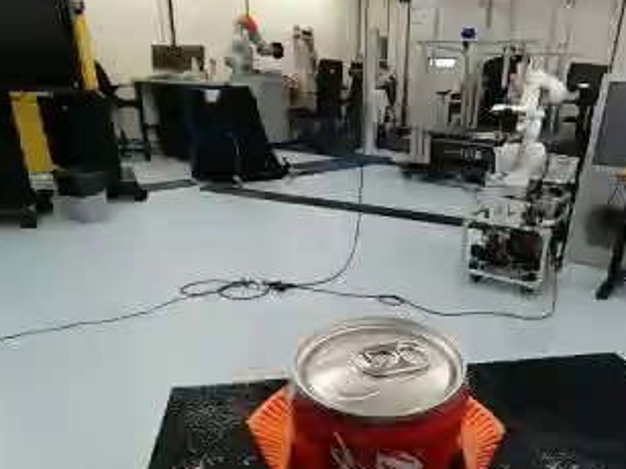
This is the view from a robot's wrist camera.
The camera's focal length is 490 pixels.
camera depth of point (290, 94) (feet) = 27.9
point (180, 145) depth estimate (feet) = 23.9
which nearer point (3, 390) or point (145, 109) = point (3, 390)
point (474, 229) depth estimate (feet) = 10.7
dist point (180, 145) to point (474, 229) (feet) = 16.6
camera-to-point (190, 115) distance (feet) = 21.8
point (145, 109) ↔ point (56, 15) distance (feet) = 13.7
range to point (56, 15) (feet) = 11.1
